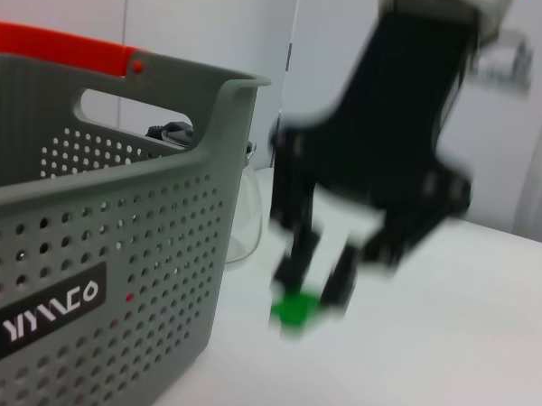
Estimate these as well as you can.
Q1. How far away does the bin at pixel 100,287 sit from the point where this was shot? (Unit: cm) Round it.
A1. 25

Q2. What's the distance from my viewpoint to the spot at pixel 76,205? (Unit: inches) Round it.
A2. 9

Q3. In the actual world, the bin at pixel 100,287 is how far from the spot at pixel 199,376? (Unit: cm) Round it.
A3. 14

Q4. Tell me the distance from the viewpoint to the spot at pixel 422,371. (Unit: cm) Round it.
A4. 41

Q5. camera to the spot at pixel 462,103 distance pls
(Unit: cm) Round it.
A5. 81

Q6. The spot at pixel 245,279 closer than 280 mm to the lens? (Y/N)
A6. N.

